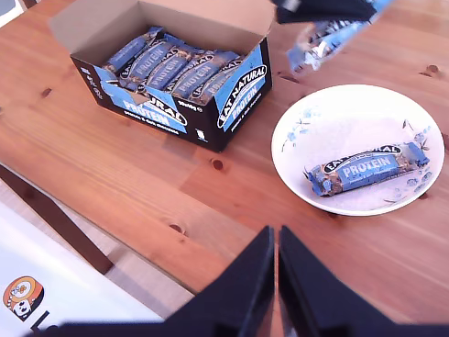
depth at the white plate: 537 mm
